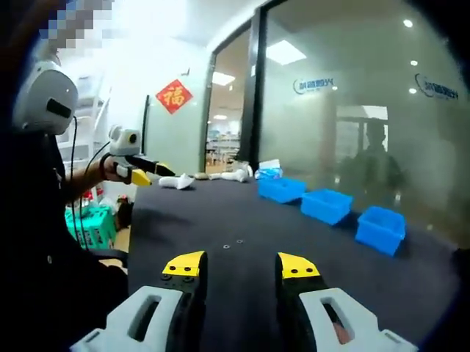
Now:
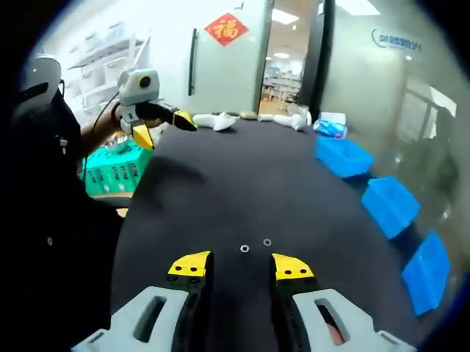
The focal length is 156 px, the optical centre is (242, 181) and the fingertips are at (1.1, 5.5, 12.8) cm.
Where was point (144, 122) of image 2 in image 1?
[138, 168]
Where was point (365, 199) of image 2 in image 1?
[304, 208]
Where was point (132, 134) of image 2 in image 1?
[130, 177]
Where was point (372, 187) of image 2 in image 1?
[307, 198]
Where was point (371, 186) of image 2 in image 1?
[305, 198]
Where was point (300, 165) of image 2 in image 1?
[252, 202]
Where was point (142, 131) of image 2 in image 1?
[141, 172]
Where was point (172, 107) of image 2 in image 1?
[152, 160]
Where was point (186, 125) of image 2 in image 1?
[168, 172]
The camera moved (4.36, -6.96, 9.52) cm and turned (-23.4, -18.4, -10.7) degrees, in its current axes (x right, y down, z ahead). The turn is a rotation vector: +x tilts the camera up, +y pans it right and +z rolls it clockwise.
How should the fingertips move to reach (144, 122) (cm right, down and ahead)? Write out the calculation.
Same point in image 1: (138, 168)
Lens distortion: noticeable, but triangulation still works here
Without the rotation = (138, 168) rotated by (23.4, 18.4, 10.7) degrees = (200, 89)
Parallax in x = 200 - 144 = 56 px
Pixels from centre = 200 - 242 = -42 px
Depth = (focal length · move right - pixels from centre · move ahead) / parallax = (156 · 4.36 - (-42) · 9.52) / 56 = (680.16 - (-399.84)) / 56 = 1080 / 56 = 19.3 cm
Right of the camera ≈ -15.1 cm
Down from the camera ≈ -9.0 cm
Offset = (right, down, depth) - fingertips = (-15.1, -9.0, 19.3) - (1.1, 5.5, 12.8) = (-16.2, -14.5, 6.5) cm
Would the fingertips close on that exact spot? no
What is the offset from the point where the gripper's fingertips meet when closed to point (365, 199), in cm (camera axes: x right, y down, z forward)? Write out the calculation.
Same point in image 1: (304, 208)
Lens distortion: noticeable, but triangulation still works here
Without the rotation = (304, 208) rotated by (23.4, 18.4, 10.7) degrees = (372, 161)
Parallax in y = 161 - 199 = -38 px
Pixels from centre = 161 - 181 = -20 px
Depth = (focal length · move down - pixels from centre · move ahead) / parallax = (156 · (-6.96) - (-20) · 9.52) / (-38) = (-1085.76 - (-190.4)) / (-38) = -895.36 / (-38) = 23.6 cm
Right of the camera ≈ 24.3 cm
Down from the camera ≈ 3.6 cm
Offset = (right, down, depth) - fingertips = (24.3, 3.6, 23.6) - (1.1, 5.5, 12.8) = (23.2, -1.9, 10.8) cm
Would the fingertips close on that exact spot? no
